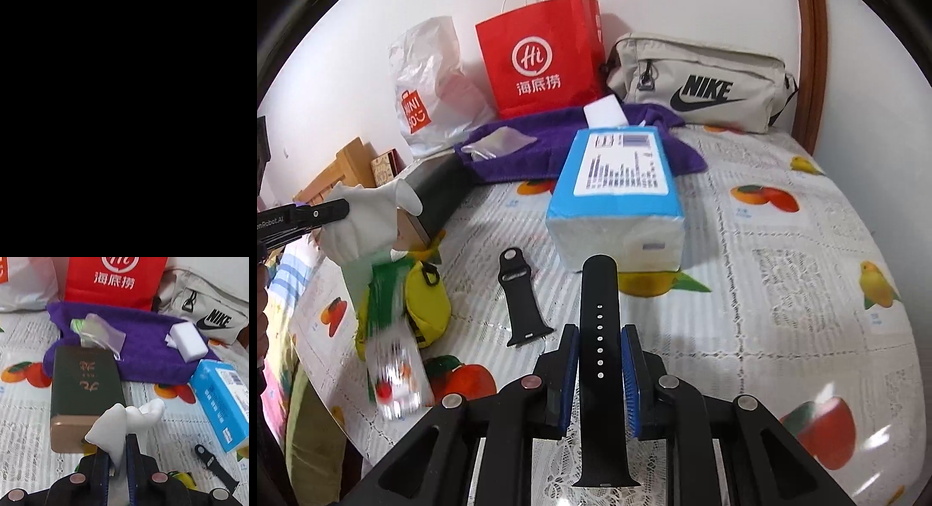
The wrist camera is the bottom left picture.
Query: Camera-to-pixel (6, 416) range, in cm? Use a full sentence.
Result: The z-distance from the camera to pixel (6, 416) is 21.4 centimeters.
Query: What depth would a depth sensor at the camera report for the white cloth seen at (120, 423), in cm? Use a full sentence.
Result: Judging by eye, the white cloth seen at (120, 423) is 11.4 centimeters from the camera.
Query: Pixel (143, 280) is how far from the camera, in cm? Use a full sentence.
Result: The camera is separated from pixel (143, 280) by 43.6 centimeters.
Query: Say the depth of pixel (27, 322). Measure in cm. Use a full sentence.
Result: Along the camera's viewing axis, pixel (27, 322) is 36.9 centimeters out.
Query: What's the depth to pixel (86, 494), in cm? Use a full sentence.
Result: Looking through the camera, pixel (86, 494) is about 6.8 centimeters away.
Query: Distance between pixel (143, 280) and the white cloth seen at (120, 423) please
Measure in cm. Use a full sentence.
Result: Measured in 3D, the distance from pixel (143, 280) to the white cloth seen at (120, 423) is 42.3 centimeters.
Query: Find which of pixel (133, 323) and pixel (17, 463) lies farther from the camera. Use a full sentence.
Result: Depth comparison of pixel (133, 323) and pixel (17, 463): the farther is pixel (133, 323).
Query: Does pixel (217, 457) lie beyond 20 centimeters of the camera?
Result: yes
